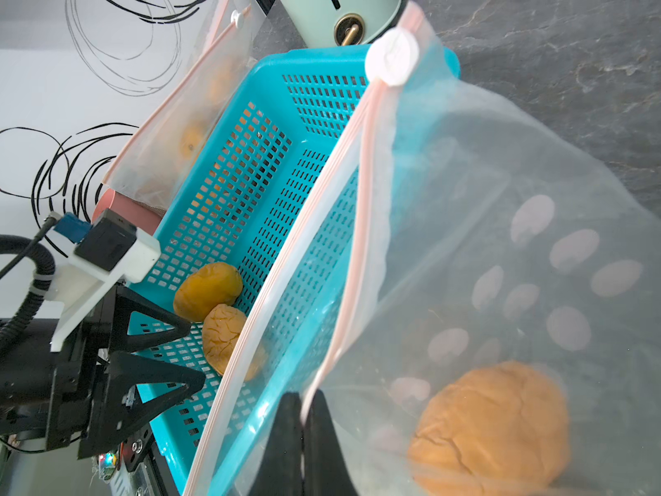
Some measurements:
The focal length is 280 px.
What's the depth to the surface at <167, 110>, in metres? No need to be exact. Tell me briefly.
The surface at <167, 110> has a depth from the camera of 0.29 m.
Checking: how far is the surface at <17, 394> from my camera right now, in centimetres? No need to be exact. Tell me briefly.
From where the picture was taken, the surface at <17, 394> is about 16 cm away.
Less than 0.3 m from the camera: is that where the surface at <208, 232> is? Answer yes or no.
No.
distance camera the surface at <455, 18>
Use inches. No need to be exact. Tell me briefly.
The distance from the camera to the surface at <455, 18> is 14 in.
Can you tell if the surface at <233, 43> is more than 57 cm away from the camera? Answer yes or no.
No.
